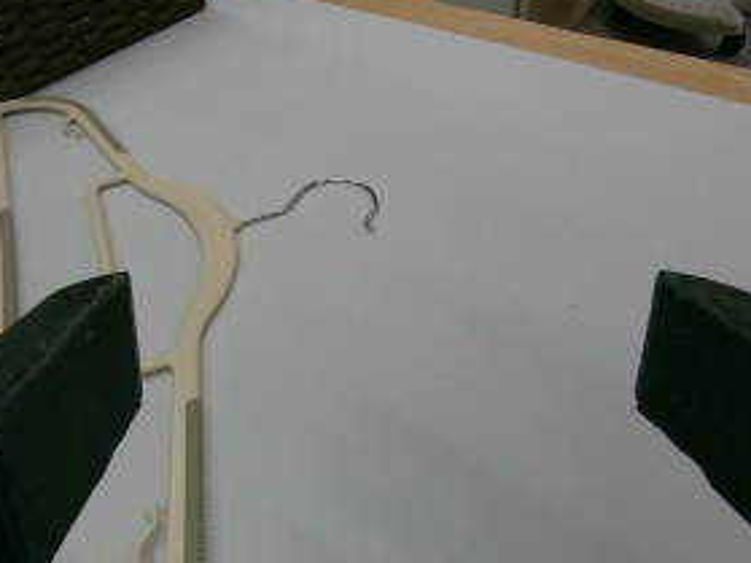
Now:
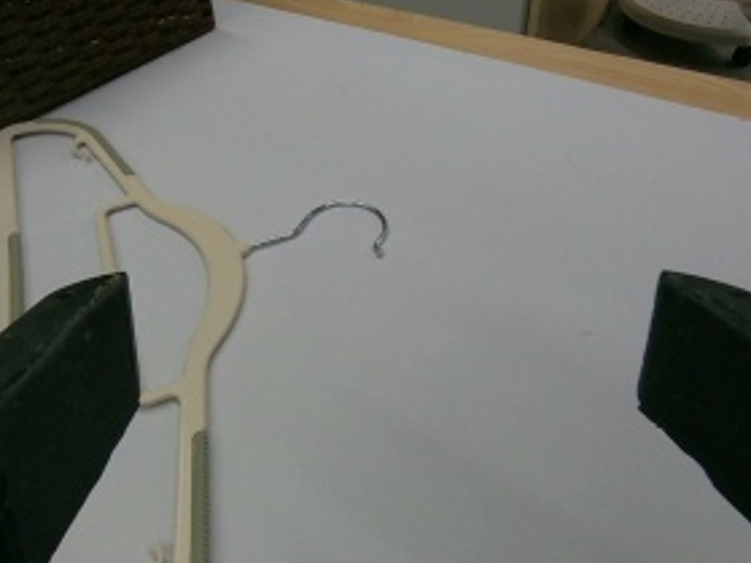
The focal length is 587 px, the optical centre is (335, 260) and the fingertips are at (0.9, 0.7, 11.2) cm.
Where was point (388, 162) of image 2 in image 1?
[379, 141]
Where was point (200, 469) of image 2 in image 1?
[193, 437]
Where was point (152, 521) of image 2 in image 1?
[147, 485]
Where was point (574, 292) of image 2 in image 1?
[566, 275]
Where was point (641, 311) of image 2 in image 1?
[638, 308]
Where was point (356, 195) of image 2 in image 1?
[347, 172]
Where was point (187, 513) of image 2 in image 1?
[181, 478]
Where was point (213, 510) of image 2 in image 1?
[207, 475]
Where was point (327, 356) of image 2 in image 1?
[318, 329]
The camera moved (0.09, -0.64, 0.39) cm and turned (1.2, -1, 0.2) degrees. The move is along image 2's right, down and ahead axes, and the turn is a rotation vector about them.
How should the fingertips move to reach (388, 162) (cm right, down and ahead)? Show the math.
Same point in image 1: (379, 141)
Lens distortion: small
With the camera's turn undone = (379, 141) rotated by (-1.2, 1, -0.2) degrees = (389, 153)
Disparity in y = 153 - 162 = -9 px, too small to triangulate
Depth: about 36.7 cm
Right of the camera = (x - centre x) * depth / focal length = (388 - 335) * 36.7 / 587 = 3.3 cm
Down from the camera = (y - centre y) * depth / focal length = (162 - 260) * 36.7 / 587 = -6.1 cm
Offset = (right, down, depth) - fingertips = (3.3, -6.1, 36.7) - (0.9, 0.7, 11.2) = (2.4, -6.8, 25.5) cm
Between the fingers? no
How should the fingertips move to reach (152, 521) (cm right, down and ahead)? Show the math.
Same point in image 1: (147, 485)
Lens distortion: small
With the camera's turn undone = (147, 485) rotated by (-1.2, 1, -0.2) degrees = (158, 499)
Disparity in y = 499 - 521 = -22 px
Pixels from centre = 499 - 260 = 239 px
Depth = (focal length * move down - pixels from centre * move ahead) / disparity = (587 * (-0.64) - 239 * 0.39) / (-22) = (-375.68 - 93.21) / (-22) = -468.89 / (-22) = 21.3 cm
Right of the camera = (x - centre x) * depth / focal length = (152 - 335) * 21.3 / 587 = -6.6 cm
Down from the camera = (y - centre y) * depth / focal length = (521 - 260) * 21.3 / 587 = 9.5 cm
Offset = (right, down, depth) - fingertips = (-6.6, 9.5, 21.3) - (0.9, 0.7, 11.2) = (-7.5, 8.8, 10.1) cm
Between the fingers? no
